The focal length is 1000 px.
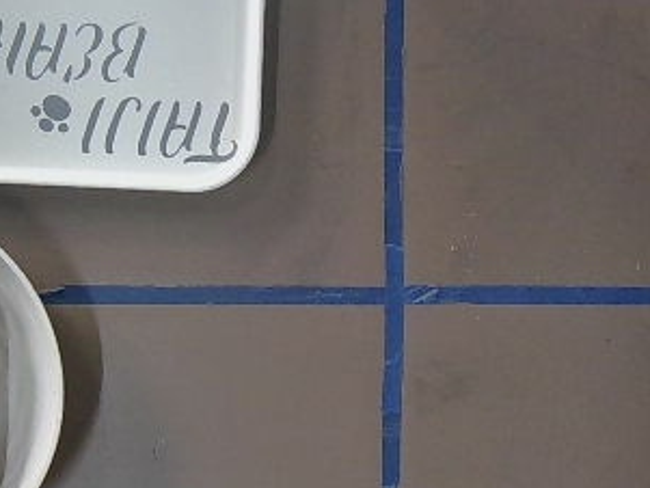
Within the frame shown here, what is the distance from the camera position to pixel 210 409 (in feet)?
1.726

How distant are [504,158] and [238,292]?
15.6cm

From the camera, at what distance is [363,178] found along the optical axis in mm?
525

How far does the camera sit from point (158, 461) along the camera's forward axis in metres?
0.526

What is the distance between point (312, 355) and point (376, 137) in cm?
12.0

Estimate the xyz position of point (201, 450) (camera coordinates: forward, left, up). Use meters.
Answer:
(0.526, 0.065, -0.110)

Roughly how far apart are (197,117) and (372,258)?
117 millimetres

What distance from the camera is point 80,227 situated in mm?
523

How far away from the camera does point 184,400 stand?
0.526 m

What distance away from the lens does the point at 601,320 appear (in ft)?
1.736

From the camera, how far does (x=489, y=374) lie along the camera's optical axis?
0.529 m

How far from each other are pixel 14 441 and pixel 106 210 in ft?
0.424

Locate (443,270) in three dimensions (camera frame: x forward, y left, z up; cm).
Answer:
(52.7, -6.3, -1.4)

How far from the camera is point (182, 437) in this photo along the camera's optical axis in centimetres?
52.6

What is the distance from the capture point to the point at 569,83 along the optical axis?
526mm

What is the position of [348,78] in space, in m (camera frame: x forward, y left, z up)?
(0.524, -0.012, 0.086)

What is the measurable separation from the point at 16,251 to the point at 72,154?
0.059 meters

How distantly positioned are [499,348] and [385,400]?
6.7 cm
